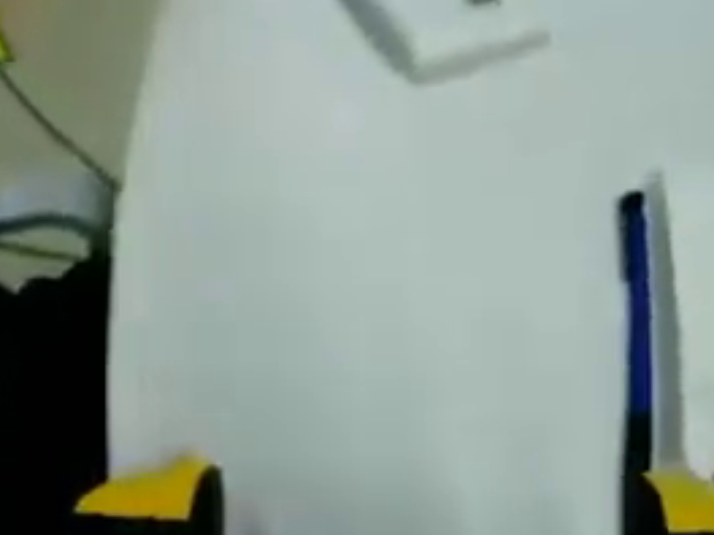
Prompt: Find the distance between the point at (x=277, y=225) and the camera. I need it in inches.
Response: approx. 8.7 in

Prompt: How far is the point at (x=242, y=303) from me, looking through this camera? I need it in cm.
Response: approx. 20.7 cm

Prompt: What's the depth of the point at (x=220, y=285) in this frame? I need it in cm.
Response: approx. 21.1 cm

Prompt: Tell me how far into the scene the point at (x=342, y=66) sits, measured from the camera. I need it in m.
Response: approx. 0.257 m

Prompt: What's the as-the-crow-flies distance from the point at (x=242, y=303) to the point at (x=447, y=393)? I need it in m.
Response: approx. 0.080 m

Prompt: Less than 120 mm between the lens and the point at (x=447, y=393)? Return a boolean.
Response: false

